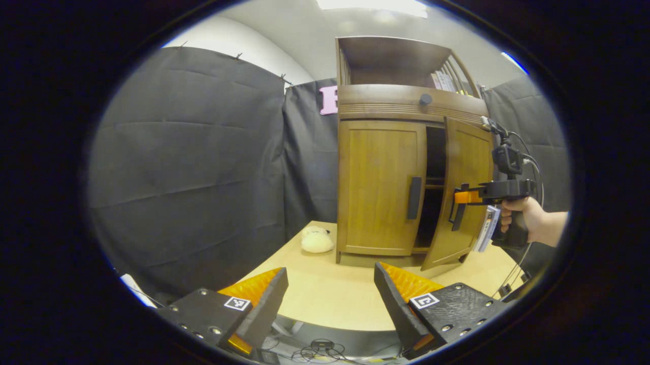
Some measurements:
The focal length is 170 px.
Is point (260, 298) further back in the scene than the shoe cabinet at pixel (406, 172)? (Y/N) N
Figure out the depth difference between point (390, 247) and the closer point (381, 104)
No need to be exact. About 7 centimeters.
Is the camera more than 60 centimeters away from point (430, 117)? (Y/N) N
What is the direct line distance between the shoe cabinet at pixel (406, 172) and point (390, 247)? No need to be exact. Estimated: 26 centimeters.
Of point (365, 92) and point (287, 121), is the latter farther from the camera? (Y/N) Y
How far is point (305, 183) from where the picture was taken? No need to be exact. The camera is 116 centimeters from point (305, 183).
